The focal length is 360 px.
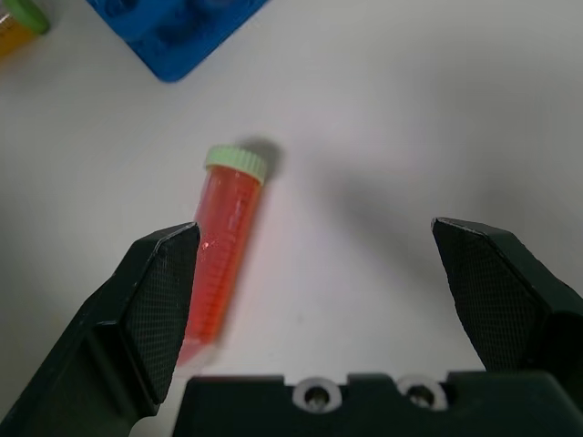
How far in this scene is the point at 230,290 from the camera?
0.618 ft

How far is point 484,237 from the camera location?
0.077m

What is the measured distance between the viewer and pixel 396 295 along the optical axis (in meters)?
0.167

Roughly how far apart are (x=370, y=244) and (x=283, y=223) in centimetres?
4.8

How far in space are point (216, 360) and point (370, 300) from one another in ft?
0.278

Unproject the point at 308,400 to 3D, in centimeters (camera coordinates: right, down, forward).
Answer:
(0.3, 2.8, 5.4)

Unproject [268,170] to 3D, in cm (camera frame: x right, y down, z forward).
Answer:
(-1.2, -2.8, 21.1)

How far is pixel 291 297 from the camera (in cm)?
18.6

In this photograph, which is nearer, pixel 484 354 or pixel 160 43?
pixel 484 354

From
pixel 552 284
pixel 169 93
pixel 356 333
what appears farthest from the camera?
pixel 169 93

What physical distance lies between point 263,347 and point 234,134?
126 mm

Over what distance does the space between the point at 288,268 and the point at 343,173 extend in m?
0.059

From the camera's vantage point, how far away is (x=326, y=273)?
18.4 centimetres

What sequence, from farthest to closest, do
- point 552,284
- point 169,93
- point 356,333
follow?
point 169,93, point 356,333, point 552,284

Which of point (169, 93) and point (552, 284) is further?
point (169, 93)

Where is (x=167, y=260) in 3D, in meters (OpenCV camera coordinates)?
(-0.026, 0.009, 0.078)

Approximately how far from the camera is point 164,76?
245 mm

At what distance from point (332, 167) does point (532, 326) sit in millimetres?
146

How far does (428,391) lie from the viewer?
0.054 meters

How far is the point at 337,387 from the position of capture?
0.178ft

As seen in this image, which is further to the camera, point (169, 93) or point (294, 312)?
point (169, 93)

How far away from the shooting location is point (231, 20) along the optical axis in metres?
0.240

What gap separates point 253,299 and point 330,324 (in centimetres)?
4.3
